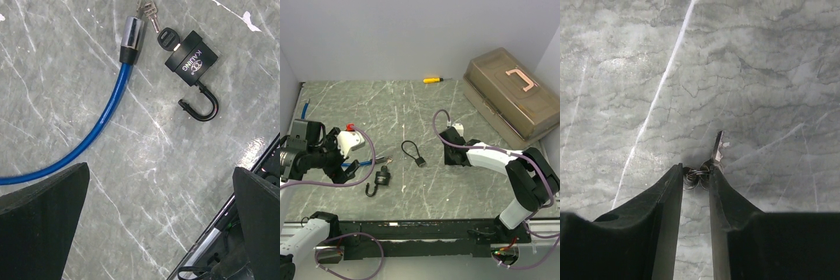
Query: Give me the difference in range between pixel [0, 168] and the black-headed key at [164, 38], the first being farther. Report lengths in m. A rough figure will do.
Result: 0.11
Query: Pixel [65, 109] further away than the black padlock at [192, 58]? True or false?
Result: True.
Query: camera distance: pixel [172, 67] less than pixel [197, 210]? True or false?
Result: True.
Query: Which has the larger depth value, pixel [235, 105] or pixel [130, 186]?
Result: pixel [130, 186]
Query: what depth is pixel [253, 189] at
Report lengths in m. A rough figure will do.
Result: 0.11
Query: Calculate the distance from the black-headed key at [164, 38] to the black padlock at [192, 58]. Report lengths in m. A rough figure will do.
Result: 0.05
